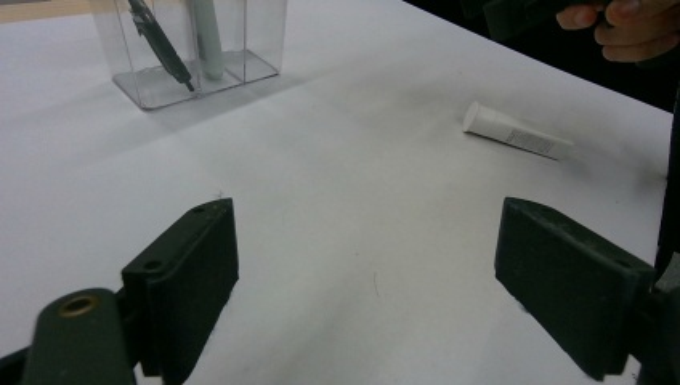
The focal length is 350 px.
Question: depth of the tube located at (514, 130)
Answer in a sentence.
Answer: That's 294 millimeters.

Question: Depth of the holder located at (193, 55) from the viewer? Answer in a sentence.
Answer: I'd estimate 245 millimeters.

Question: Is the pen located at (161, 40) nearer the camera than the spot at (640, 303) is? Reply YES or NO.
Answer: NO.

Question: If you measured from the camera, would the spot at (467, 361) or the spot at (643, 111) be closer? Tell me briefly.
Answer: The spot at (467, 361), I think.

Question: Is the spot at (360, 226) less than 400 millimeters away from where the picture was taken? Reply YES or NO.
Answer: YES.

Question: From where this photo was taken, how far away is the spot at (390, 257)? Tell me briefly.
Answer: Close to 198 millimeters.

Question: Does the camera see the spot at (95, 109) at a greater distance than the spot at (505, 92)? Reply YES or NO.
Answer: NO.

